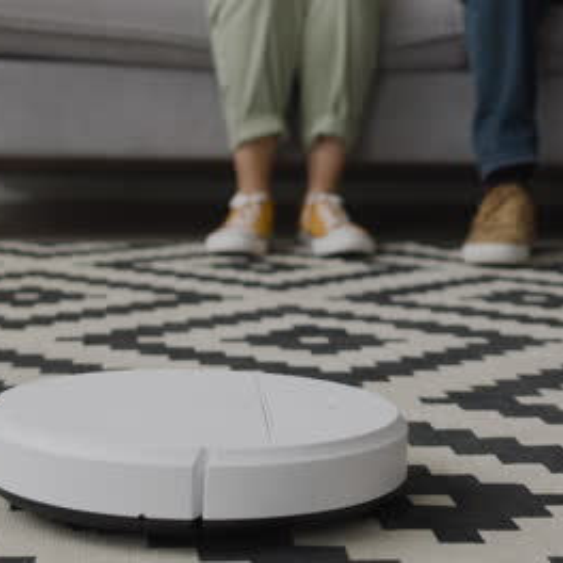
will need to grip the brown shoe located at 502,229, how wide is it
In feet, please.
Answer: 0.3 feet
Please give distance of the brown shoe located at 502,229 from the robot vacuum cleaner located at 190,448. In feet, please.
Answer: 4.4 feet
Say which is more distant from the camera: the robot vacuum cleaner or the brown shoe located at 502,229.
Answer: The brown shoe
